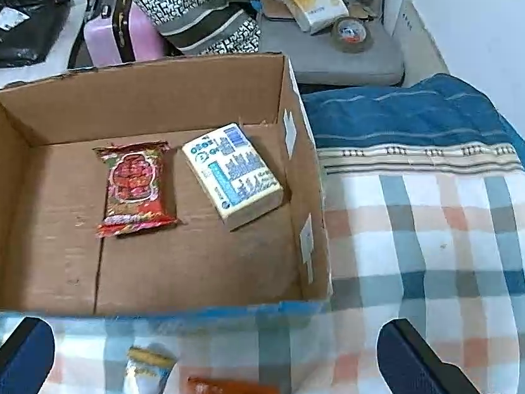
Prompt: With x increasing toward the image's left edge, which of the red snack packet near x=133, y=189 or the pale tissue pack has the larger x?
Response: The red snack packet.

Prompt: Seen by the camera, which item is not farther right, the red snack packet near x=133, y=189 or the pale tissue pack?
Response: The red snack packet.

Prompt: Pushing it toward the image centre, which direction does the checked cloth near x=439, y=254 go: right or left?
Response: Left.

Prompt: Taking x to grow rightward, would the offset dx = x_centre - x_object for the checked cloth near x=439, y=254 be negative or positive?
Response: Negative.

